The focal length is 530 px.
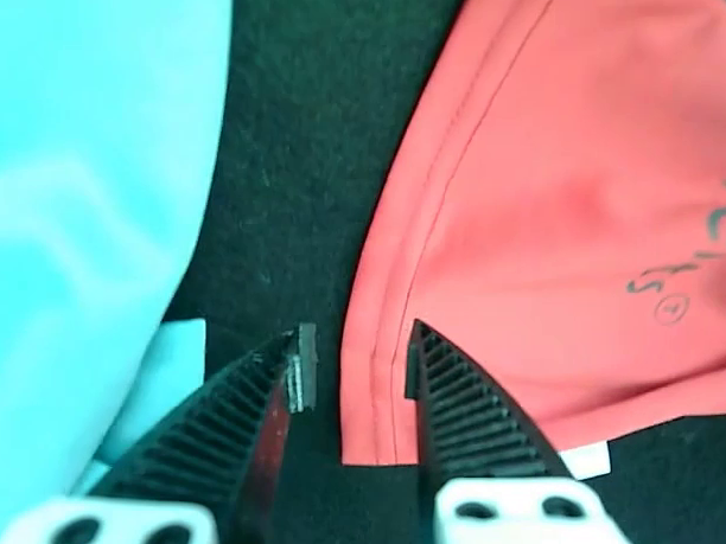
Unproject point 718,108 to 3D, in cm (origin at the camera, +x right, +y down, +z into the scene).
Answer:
(10.5, -4.8, 15.7)

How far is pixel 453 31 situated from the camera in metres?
0.152

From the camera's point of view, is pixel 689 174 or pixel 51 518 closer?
pixel 51 518

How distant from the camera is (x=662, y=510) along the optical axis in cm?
19.6

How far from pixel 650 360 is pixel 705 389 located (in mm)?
22

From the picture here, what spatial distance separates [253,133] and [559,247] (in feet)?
0.329

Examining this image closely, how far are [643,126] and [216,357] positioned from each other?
0.150 meters

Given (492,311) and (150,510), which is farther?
(492,311)

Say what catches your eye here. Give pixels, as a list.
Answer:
- light blue shirt (86, 203)

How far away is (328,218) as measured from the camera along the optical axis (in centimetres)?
16.5

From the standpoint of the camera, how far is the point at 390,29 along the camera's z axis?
15.3 cm

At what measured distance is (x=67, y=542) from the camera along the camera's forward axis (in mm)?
69

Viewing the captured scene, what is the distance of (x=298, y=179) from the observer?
6.39 inches

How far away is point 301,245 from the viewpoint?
16.7 cm

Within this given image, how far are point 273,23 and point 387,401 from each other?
0.391 ft

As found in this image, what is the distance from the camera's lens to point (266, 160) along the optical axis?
0.529ft

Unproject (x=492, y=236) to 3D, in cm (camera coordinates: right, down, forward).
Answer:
(4.0, -1.1, 16.5)
